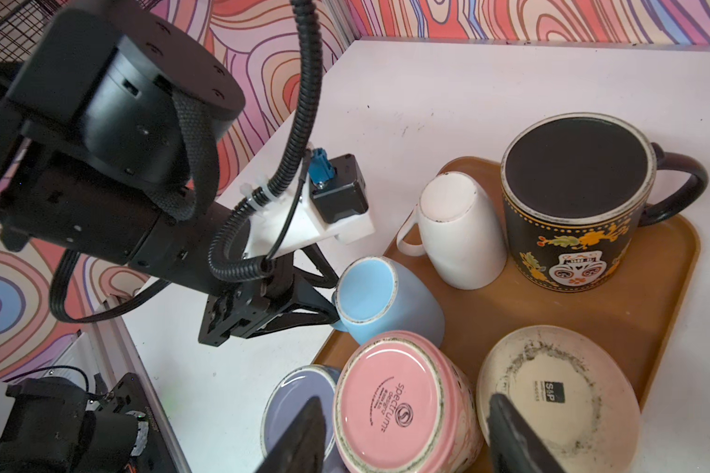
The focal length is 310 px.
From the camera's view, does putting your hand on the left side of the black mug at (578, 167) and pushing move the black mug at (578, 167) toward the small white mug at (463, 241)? No
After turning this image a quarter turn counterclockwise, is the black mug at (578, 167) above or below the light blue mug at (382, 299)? Above
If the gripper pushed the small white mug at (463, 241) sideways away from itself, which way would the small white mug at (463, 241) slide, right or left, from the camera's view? Right
